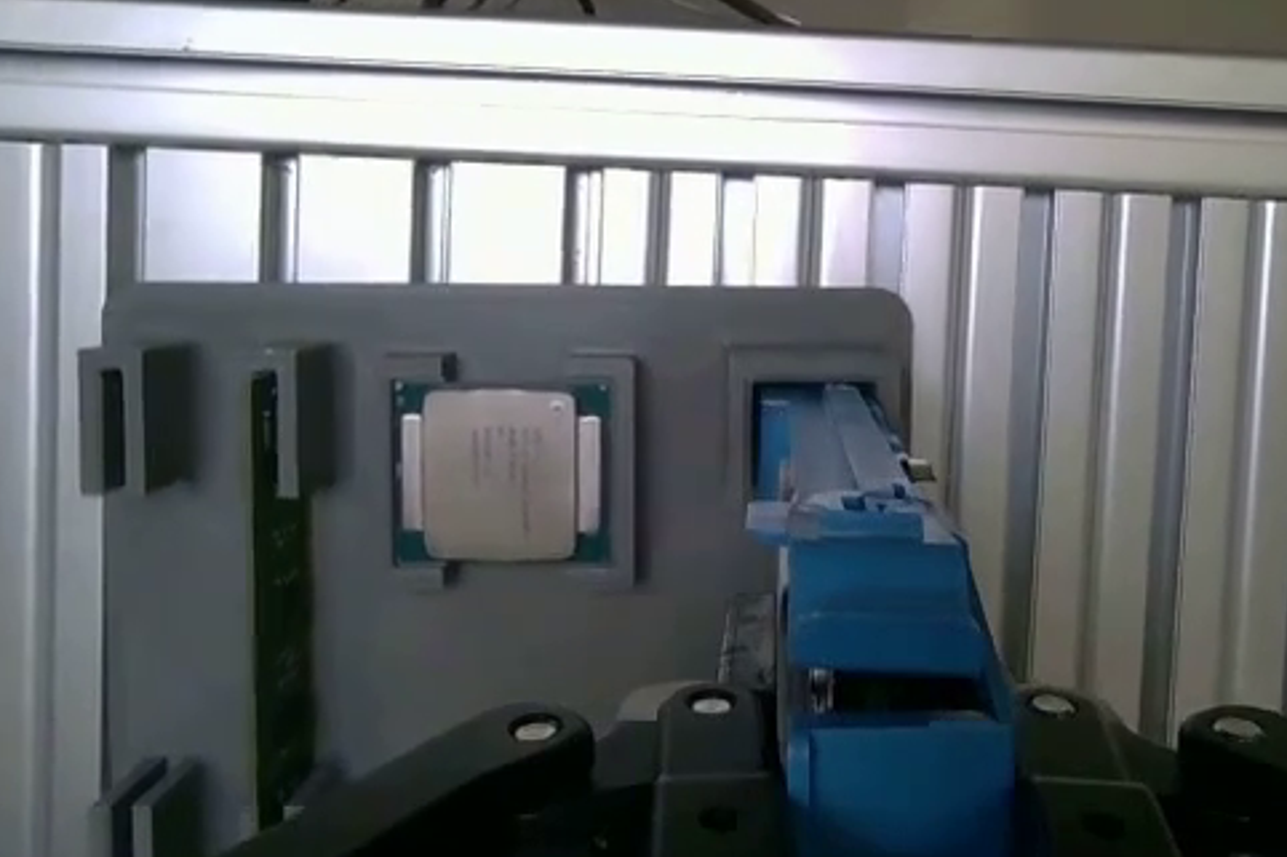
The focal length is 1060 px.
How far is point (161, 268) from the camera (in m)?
0.27
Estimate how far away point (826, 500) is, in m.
0.15
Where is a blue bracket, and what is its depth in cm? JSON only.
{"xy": [898, 695], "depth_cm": 11.3}
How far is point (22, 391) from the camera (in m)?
0.27
